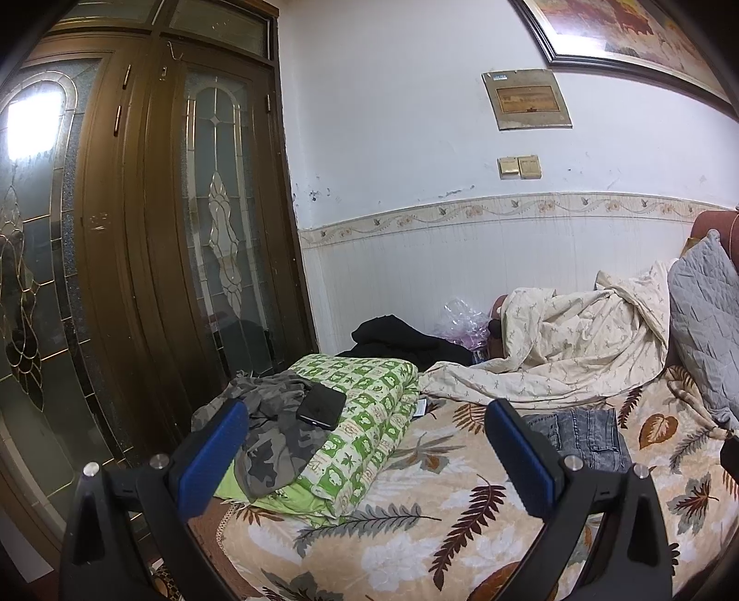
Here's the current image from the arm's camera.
How much distance separates the camera from the camouflage garment? Use cm. Round it. Digits only. If something is missing from the image, reply "null". Answer: 43
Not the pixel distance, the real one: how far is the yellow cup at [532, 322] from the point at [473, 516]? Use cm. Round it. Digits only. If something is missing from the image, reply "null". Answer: null
From where this photo was taken, how far away is the black phone? Use cm. Round it. Digits only. If something is missing from the image, reply "null". Answer: 49
Based on this photo, what's the distance between the point at [137, 253] and the point at [199, 167]? Use cm. Round it. Digits only. Answer: 42
